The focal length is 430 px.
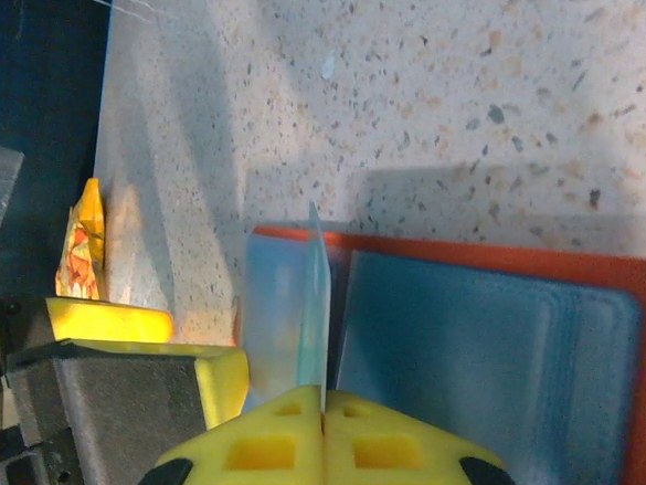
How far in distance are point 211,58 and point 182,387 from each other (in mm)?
187

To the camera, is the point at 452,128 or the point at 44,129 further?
the point at 44,129

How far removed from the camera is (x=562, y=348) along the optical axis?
7.7 cm

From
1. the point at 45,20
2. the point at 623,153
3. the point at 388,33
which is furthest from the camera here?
the point at 45,20

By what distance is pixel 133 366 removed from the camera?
4.57 inches

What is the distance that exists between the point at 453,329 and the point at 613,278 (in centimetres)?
3.3

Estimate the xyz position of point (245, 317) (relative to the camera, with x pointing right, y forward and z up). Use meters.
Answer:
(-0.031, 0.174, -0.030)

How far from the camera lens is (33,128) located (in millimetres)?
525

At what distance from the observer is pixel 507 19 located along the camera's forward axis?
9.8 cm

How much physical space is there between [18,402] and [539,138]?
13.5cm

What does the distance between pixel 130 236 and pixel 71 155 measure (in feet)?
0.933

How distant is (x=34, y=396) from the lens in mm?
106

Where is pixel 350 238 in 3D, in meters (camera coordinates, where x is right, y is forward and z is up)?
(0.008, 0.132, 0.001)

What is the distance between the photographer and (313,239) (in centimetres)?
14.1

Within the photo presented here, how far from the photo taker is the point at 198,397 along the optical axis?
0.128m

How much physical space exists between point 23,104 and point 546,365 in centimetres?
62.4

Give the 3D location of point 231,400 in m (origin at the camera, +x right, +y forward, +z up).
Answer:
(-0.031, 0.143, -0.053)

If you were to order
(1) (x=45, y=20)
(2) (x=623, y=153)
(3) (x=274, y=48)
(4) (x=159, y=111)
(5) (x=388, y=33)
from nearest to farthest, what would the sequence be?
1. (2) (x=623, y=153)
2. (5) (x=388, y=33)
3. (3) (x=274, y=48)
4. (4) (x=159, y=111)
5. (1) (x=45, y=20)

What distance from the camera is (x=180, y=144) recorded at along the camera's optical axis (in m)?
0.270

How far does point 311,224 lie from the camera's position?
5.73 inches

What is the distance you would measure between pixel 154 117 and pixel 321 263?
0.838 feet

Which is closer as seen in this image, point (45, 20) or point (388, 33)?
point (388, 33)

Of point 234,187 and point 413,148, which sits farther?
point 234,187
